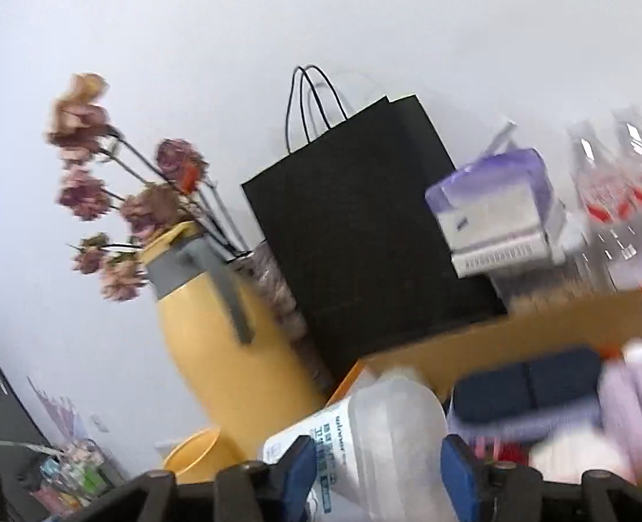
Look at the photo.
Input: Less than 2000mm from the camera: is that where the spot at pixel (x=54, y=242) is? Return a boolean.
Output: true
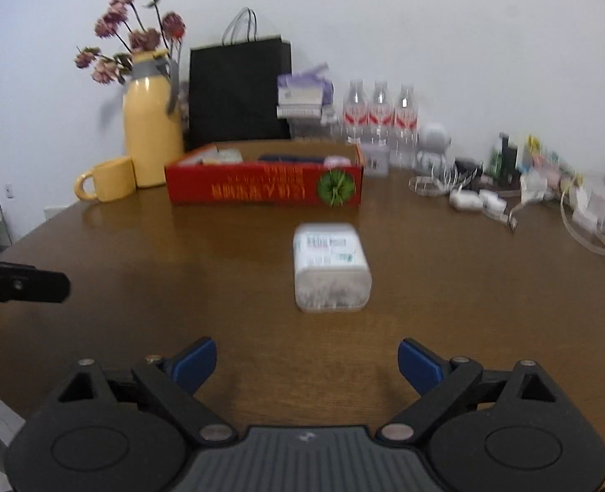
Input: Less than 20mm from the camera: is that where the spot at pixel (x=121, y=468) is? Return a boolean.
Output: false
